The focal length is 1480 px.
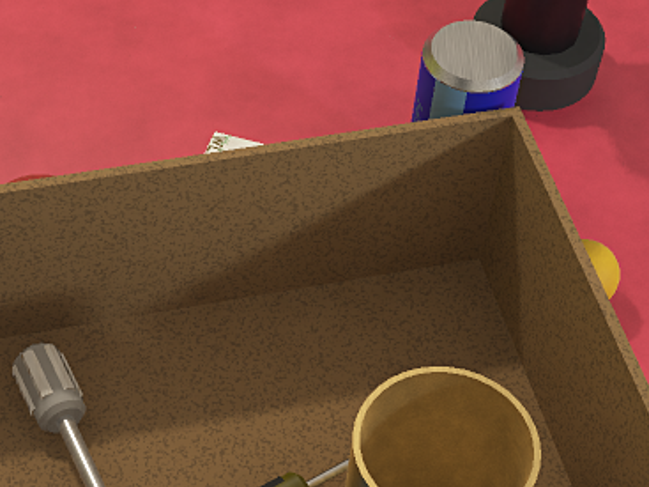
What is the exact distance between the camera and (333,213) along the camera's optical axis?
2.596ft

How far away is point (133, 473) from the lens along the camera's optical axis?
0.752m

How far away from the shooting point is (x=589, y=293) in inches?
27.61

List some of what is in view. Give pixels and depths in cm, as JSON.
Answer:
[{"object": "mug", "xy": [441, 473], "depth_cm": 73.5}]

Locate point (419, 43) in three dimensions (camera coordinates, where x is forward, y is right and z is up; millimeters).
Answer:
(974, 62, 130)

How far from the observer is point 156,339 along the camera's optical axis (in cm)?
80.7

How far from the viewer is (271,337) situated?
2.666ft

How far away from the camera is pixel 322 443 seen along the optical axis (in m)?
0.771

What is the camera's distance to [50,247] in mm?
753

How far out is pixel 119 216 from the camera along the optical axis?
749mm

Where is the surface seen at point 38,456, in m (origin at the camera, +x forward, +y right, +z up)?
(0.755, -0.148, -0.110)
